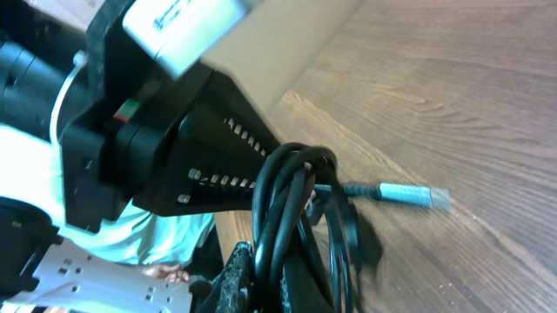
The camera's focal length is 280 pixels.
The surface at <113, 146> closer than the surface at <339, 83>? (yes/no)
Yes
Estimate how far from the lens the surface at <352, 132> is. (Unit: metres)
0.595
Given the surface at <182, 257> and the surface at <415, 160>, return the one closer to the camera.
surface at <415, 160>
The surface at <439, 177> — depth? (Unit: metres)
0.413
Along the viewing direction, how far away is the surface at <522, 22>? (Unit: metres)
0.453
Distance, the surface at <522, 22> to the surface at <439, 177>? (Unit: metres)
0.296
